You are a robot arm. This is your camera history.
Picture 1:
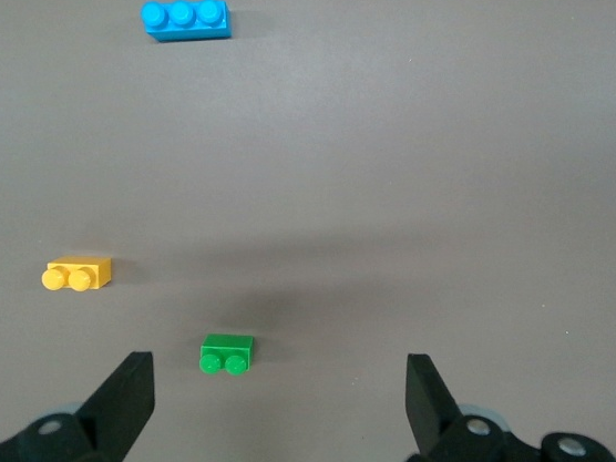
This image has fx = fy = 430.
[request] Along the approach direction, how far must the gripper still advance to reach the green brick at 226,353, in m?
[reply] 0.364
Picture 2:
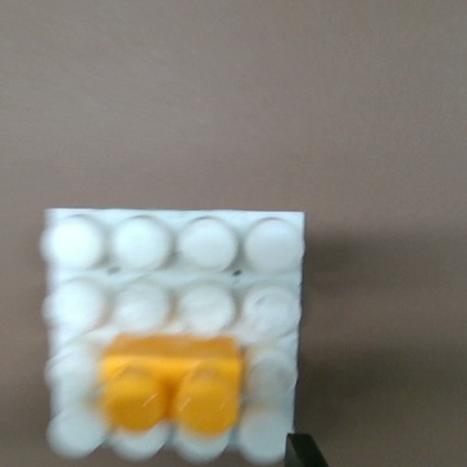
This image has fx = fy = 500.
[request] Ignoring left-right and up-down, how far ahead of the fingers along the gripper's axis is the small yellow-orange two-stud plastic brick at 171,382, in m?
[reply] 0.056
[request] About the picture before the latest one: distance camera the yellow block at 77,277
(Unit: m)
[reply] 0.515
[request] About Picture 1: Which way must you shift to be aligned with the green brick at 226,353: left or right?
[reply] left
